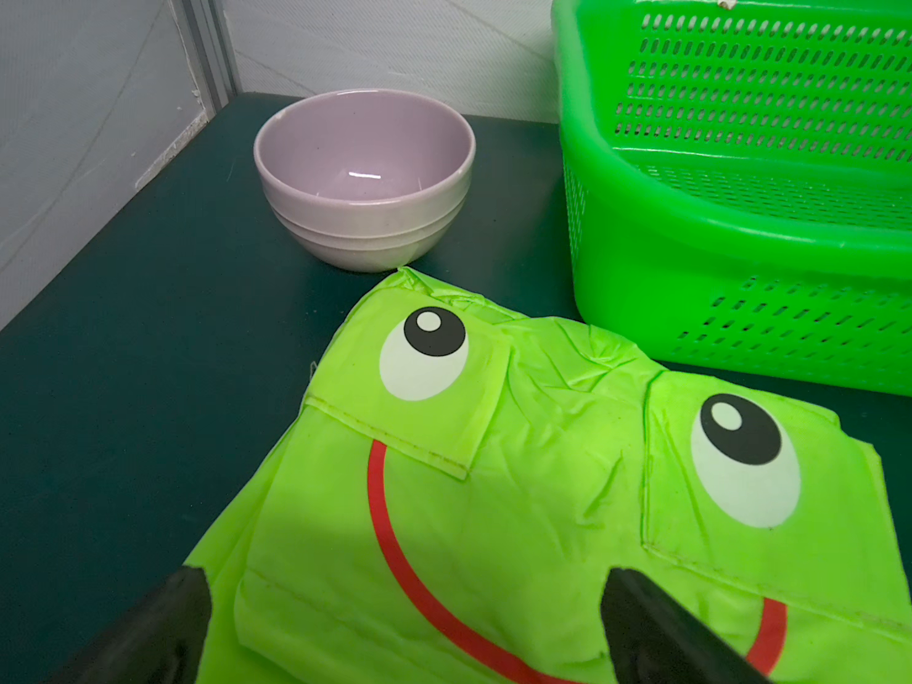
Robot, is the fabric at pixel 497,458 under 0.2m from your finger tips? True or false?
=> true
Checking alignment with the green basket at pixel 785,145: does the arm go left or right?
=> right
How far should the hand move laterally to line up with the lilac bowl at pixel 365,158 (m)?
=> left 0.027
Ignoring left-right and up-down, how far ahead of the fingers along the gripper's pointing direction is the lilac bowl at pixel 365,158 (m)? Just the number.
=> 0.231
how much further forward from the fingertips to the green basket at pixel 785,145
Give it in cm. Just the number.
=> 27.6
